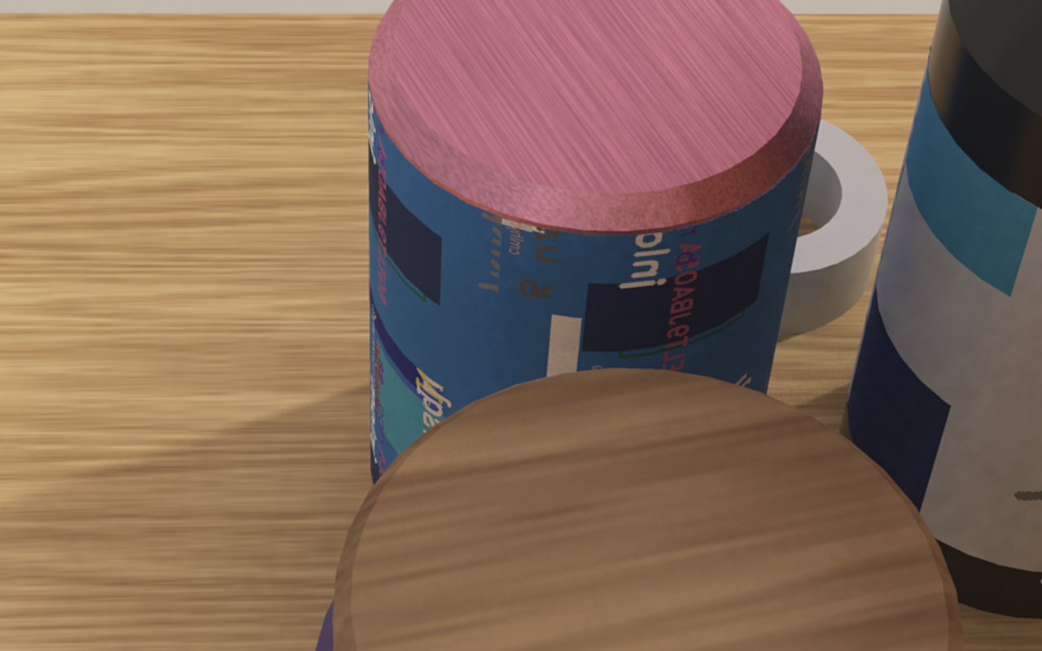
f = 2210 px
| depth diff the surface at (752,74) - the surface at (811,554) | 4.0 inches |
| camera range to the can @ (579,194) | 13.2 inches |
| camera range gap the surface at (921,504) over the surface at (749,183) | 2.7 inches |
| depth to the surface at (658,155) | 13.4 inches |
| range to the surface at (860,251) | 18.0 inches |
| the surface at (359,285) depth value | 18.5 inches |
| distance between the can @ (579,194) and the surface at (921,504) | 4.5 inches |
